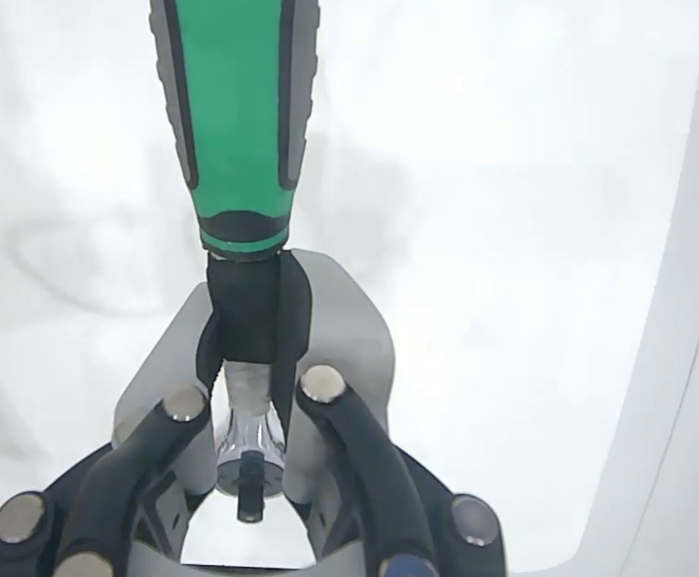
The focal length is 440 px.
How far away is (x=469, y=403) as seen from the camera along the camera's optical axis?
23.7 cm

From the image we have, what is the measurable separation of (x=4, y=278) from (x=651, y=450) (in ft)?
4.634

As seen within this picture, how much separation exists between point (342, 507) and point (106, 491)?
0.037m

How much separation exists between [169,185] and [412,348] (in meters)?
0.133

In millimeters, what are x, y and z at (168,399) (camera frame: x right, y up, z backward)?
(-34, -22, -80)

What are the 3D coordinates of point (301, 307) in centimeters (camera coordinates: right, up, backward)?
(-1.0, -0.5, -9.1)

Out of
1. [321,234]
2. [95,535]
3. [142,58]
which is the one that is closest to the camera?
[95,535]

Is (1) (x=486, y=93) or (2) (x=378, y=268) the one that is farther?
(2) (x=378, y=268)

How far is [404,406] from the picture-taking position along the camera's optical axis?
0.239 meters

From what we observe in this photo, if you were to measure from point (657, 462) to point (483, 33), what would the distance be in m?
1.394

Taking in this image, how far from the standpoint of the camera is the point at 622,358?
220 mm

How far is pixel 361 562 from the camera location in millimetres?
64

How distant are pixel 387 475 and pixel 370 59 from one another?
5.15 inches

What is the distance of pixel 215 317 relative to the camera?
0.099 m

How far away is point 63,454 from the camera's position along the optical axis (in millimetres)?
264

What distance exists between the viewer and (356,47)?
0.478ft

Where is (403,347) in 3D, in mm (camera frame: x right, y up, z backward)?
(23, -30, -218)

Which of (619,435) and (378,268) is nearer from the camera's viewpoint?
(378,268)

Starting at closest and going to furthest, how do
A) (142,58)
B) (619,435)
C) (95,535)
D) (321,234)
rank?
(95,535), (142,58), (321,234), (619,435)

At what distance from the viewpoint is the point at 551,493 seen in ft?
0.902

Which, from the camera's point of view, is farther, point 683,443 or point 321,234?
point 683,443

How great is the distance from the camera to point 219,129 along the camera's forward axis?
6.7 cm

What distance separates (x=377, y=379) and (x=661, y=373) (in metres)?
1.205
